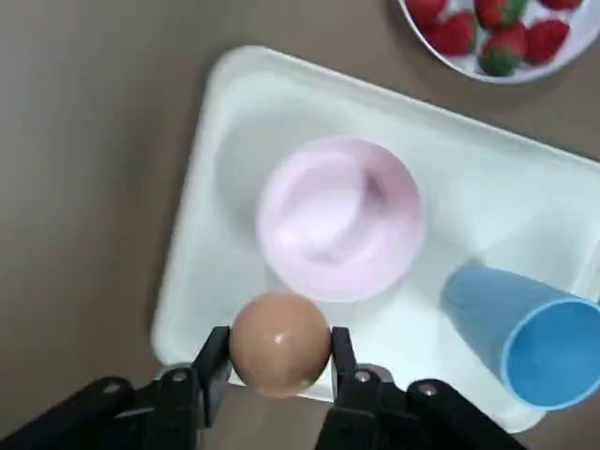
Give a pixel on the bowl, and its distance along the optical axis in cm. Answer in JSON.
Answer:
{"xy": [340, 217], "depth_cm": 28.6}

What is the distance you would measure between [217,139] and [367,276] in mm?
152

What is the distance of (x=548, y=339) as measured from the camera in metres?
0.27

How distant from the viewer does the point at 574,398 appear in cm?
23.6

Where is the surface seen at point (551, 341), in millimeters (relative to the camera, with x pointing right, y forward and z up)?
(183, 264, -82)

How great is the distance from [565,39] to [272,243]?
25.3 cm

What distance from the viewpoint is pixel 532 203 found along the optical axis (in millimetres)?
312

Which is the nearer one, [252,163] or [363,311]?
[252,163]

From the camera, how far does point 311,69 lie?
0.864 ft

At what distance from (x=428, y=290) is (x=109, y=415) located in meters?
0.28

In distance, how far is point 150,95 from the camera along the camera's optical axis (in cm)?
26.4

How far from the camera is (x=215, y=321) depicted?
0.30 meters

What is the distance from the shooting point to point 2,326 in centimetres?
28.6

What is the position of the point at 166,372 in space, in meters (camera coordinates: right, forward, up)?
(-0.041, 0.110, -0.043)

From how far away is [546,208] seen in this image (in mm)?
314

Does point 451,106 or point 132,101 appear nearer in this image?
point 132,101

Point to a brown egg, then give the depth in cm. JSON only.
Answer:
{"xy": [279, 343], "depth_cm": 13.7}

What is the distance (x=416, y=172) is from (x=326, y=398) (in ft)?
0.71

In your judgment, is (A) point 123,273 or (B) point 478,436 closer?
(B) point 478,436
